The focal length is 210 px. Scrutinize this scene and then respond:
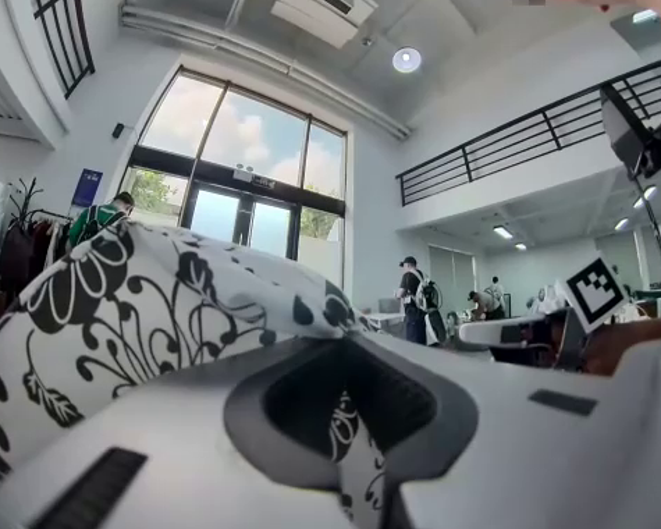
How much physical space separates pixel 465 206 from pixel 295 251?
2.857m

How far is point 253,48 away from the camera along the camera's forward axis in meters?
2.215

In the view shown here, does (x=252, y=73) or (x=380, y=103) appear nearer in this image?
(x=252, y=73)

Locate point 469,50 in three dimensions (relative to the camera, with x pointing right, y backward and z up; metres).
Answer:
(2.934, -2.483, 4.418)

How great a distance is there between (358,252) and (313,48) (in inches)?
170.69

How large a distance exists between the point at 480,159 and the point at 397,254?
93.88 inches

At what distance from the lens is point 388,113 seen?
417.6 cm

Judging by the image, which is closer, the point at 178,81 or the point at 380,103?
the point at 178,81

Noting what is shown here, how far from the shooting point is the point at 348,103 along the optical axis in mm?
3432

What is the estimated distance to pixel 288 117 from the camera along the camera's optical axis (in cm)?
336.8

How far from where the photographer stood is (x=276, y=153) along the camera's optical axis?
321.4 cm

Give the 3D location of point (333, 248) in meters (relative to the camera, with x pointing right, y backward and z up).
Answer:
(0.046, -3.680, 0.278)

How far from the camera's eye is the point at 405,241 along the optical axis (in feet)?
14.058

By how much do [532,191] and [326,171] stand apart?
3459mm

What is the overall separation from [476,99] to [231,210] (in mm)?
4851

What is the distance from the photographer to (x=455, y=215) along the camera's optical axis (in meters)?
3.147

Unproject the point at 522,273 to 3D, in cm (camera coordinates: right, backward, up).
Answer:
(629.0, -544.9, -53.7)

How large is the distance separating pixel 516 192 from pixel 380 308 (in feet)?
9.400

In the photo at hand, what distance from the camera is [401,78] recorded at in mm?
3526

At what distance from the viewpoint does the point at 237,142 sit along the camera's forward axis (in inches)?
112.28

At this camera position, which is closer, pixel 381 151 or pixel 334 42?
pixel 334 42
